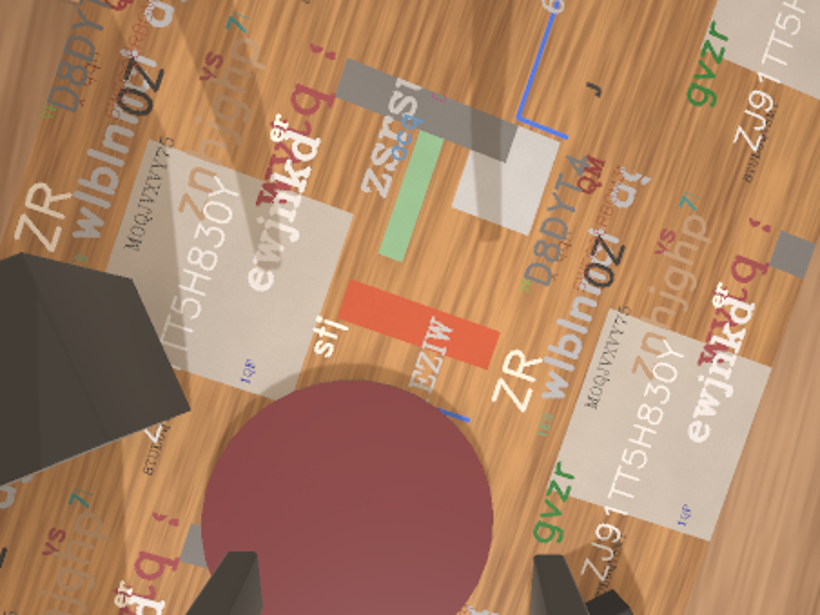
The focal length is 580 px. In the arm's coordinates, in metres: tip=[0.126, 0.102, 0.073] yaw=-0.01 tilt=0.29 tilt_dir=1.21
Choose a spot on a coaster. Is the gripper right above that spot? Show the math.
Coaster: pixel (352, 519)
Going straight down, the gripper lands at: (391, 507)
Gap right in the picture ≈ -0.014 m
Gap up in the picture ≈ -0.004 m
Picture right, in the arm's axes = (cos(yaw), sin(yaw)) = (cos(-0.01), sin(-0.01)) = (1.000, -0.010)
Picture up, in the arm's axes = (-sin(yaw), cos(yaw)) = (0.010, 1.000)
Move = gap right × picture right + gap up × picture up = -0.014 × (1.000, -0.010) + (-0.004) × (0.010, 1.000) = (-0.014, -0.004) m
Goal = tip + move = (0.126, 0.102) + (-0.014, -0.004) = (0.112, 0.098) m
Distance to move = √((-0.014)² + (-0.004)²) = 0.015 m
Lined up (within 0.02 m)? 0.015 < 0.02, so yes
